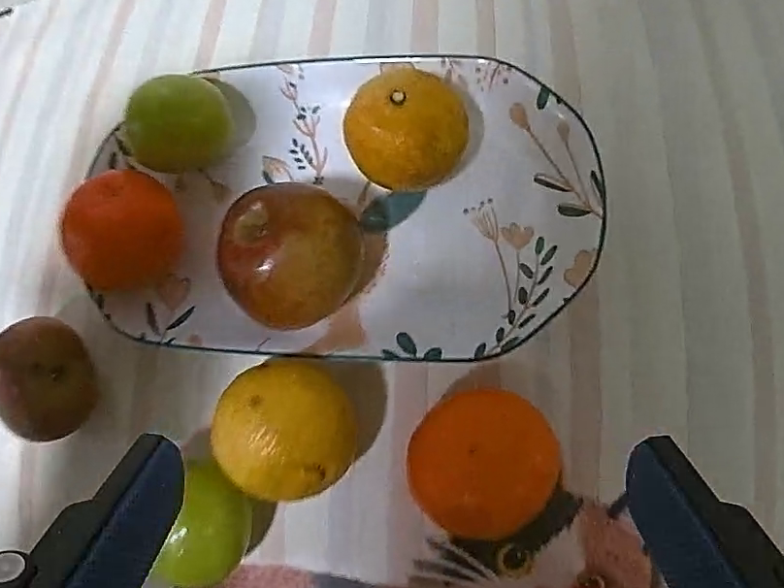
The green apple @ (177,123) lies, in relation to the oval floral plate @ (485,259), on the left side of it in the image.
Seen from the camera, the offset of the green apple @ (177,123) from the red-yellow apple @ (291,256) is 6.8 cm left, 6.9 cm up and 4.1 cm forward.
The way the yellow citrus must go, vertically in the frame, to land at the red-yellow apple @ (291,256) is down.
